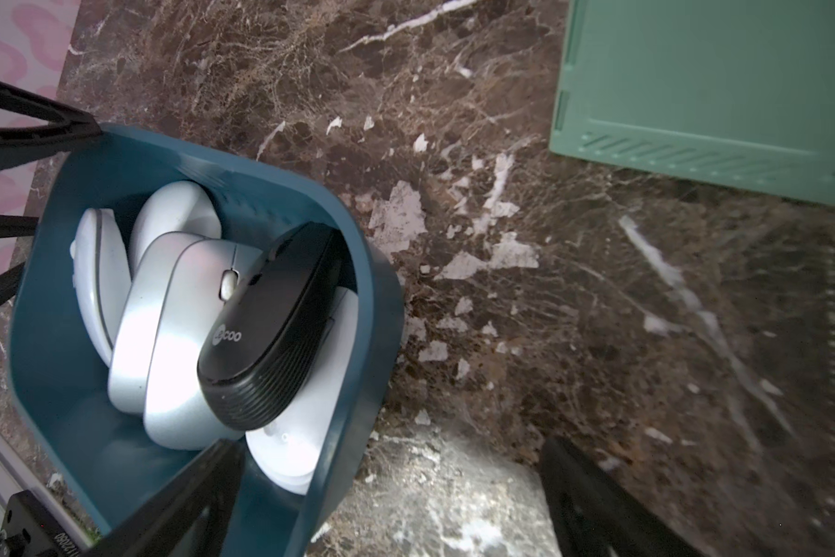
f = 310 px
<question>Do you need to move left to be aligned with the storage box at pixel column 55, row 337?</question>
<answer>Yep.</answer>
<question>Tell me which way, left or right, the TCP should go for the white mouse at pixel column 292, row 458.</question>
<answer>Left.</answer>
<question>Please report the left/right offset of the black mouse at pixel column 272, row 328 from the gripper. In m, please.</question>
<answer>0.045 m to the left.</answer>
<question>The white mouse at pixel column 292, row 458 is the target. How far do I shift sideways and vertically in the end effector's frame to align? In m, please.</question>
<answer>0.041 m to the left, then 0.036 m down.</answer>
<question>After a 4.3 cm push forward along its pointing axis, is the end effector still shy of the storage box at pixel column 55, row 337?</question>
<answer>Yep.</answer>
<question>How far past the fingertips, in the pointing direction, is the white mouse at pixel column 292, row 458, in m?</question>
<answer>About 0.025 m.</answer>
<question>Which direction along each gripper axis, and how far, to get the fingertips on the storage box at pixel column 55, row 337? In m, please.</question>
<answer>0.219 m to the left, then 0.035 m down, then 0.102 m forward.</answer>
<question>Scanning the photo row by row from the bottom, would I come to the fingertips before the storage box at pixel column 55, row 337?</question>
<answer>Yep.</answer>
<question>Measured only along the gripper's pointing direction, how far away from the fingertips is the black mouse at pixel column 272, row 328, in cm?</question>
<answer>About 3.7 cm.</answer>
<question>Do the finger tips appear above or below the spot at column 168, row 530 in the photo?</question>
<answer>Above.</answer>
